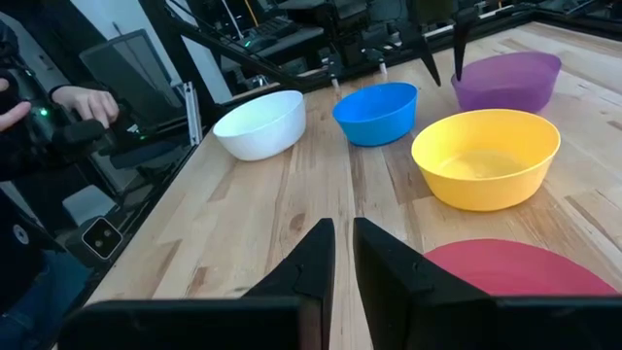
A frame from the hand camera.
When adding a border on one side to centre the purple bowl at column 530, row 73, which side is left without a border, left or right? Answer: left
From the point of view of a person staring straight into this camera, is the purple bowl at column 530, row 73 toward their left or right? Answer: left
